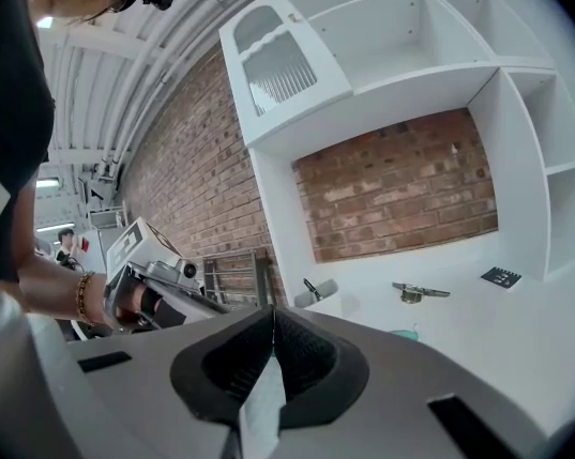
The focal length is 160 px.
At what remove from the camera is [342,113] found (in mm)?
354

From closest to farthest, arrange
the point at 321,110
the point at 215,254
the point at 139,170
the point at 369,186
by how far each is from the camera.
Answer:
the point at 321,110 < the point at 369,186 < the point at 215,254 < the point at 139,170

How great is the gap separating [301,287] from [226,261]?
2.186ft

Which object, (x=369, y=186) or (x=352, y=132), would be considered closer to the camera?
(x=352, y=132)

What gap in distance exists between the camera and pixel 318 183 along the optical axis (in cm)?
66.1

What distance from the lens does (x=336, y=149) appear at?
60.2 centimetres

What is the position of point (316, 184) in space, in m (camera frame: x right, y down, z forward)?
(0.123, -0.189, 0.665)

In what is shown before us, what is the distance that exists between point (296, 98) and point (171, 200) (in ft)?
4.53

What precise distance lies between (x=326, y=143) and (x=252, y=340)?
59.9cm

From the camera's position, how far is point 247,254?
897mm

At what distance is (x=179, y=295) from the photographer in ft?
0.38

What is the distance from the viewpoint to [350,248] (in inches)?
25.42

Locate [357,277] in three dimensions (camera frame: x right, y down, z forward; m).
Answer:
(0.254, 0.174, 0.556)

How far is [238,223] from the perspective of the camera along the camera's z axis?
0.90m

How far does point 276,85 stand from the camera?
344 millimetres

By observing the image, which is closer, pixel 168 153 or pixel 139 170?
pixel 168 153

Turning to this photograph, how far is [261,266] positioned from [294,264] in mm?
331
